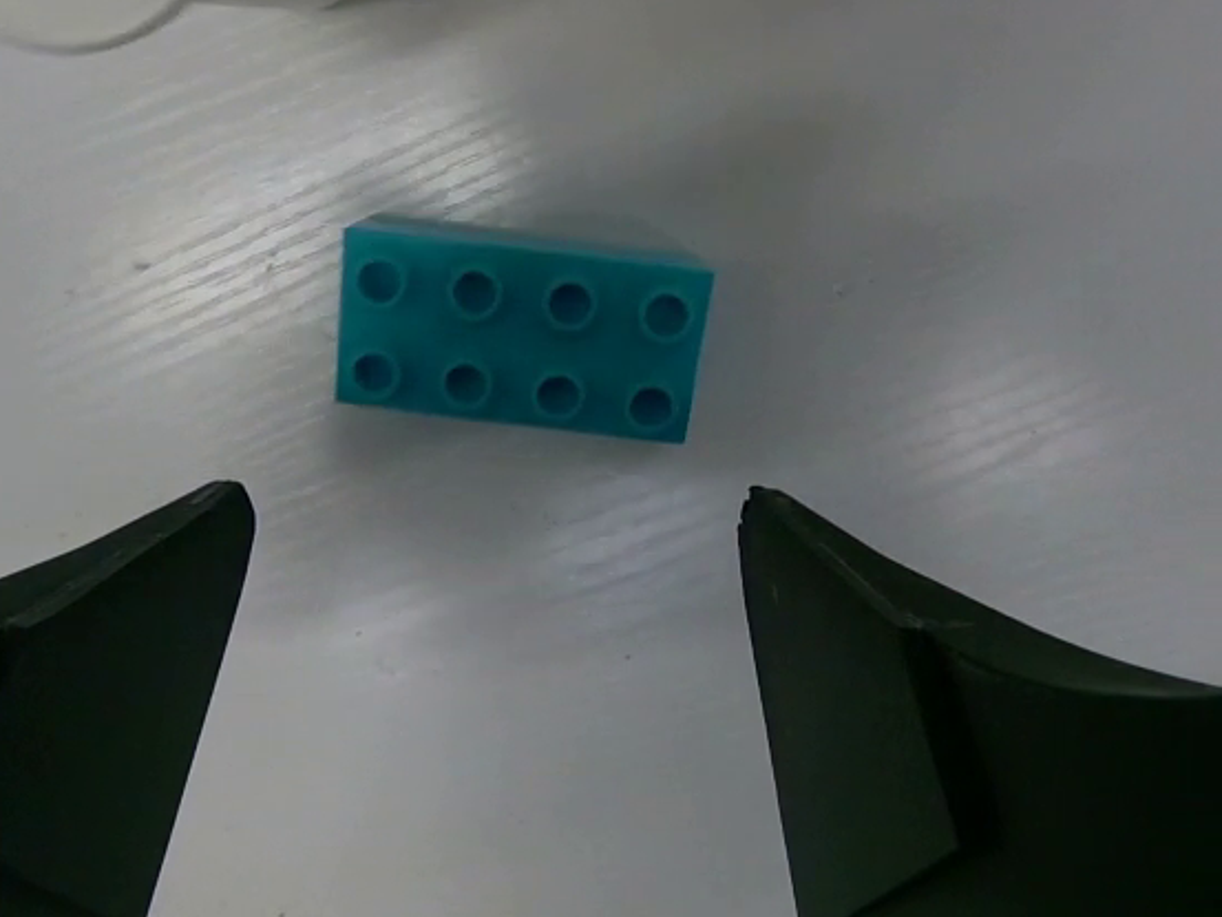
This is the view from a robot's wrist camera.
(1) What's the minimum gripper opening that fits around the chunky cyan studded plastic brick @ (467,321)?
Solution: 1.3 in
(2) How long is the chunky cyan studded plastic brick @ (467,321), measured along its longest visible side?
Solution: 2.4 in
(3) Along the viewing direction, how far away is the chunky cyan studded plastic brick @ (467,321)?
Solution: 5.9 in
